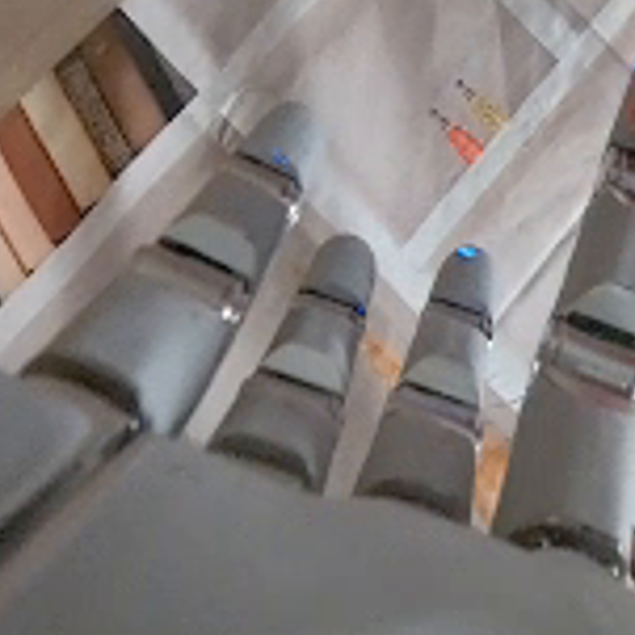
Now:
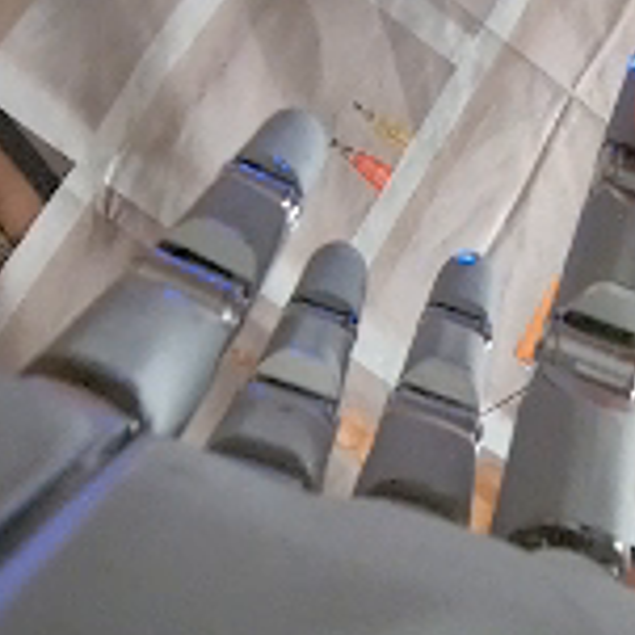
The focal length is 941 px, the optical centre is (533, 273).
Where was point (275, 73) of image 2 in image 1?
[390, 40]
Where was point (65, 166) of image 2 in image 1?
[189, 93]
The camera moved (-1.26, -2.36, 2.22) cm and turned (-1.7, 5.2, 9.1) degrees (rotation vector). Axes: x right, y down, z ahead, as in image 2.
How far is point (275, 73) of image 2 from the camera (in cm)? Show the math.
Match in image 1: (390, 40)
Lens distortion: small, but non-square pixels can throw off triangulation
Depth by eye ~ 55.3 cm
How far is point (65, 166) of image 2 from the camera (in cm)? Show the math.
Match in image 1: (189, 93)
Lens distortion: small, but non-square pixels can throw off triangulation
Depth by eye ~ 51.0 cm
